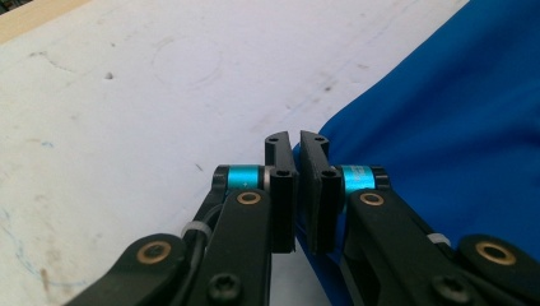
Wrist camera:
Input: Not the pixel distance, the real one: how far is the surface at column 531, row 153 from the surface at column 113, row 157? (in mm) Number only.
Output: 222
Input: How far into the scene is the surface at column 531, row 153, counting from the camera? (in mm) Number only.
Output: 136
Input: Please give distance of the surface at column 298, row 35 from the surface at column 102, row 225. (in mm) Number only.
Output: 177
Input: depth from camera for the surface at column 298, row 35
(in mm) Number only.
Output: 206
Input: how far between the surface at column 383, row 55 and the surface at column 217, row 232
(in mm) Number only.
Output: 182
Input: Estimate how far from the lens the surface at column 113, row 157 is. (in mm) Number only.
Output: 161
Input: Which lies at a shorter distance from the camera: the surface at column 443, row 134 or the surface at column 217, row 232?
Output: surface at column 217, row 232
Input: For this photo, is the surface at column 102, row 225 or the surface at column 383, row 55 closer to the camera?
Output: surface at column 102, row 225
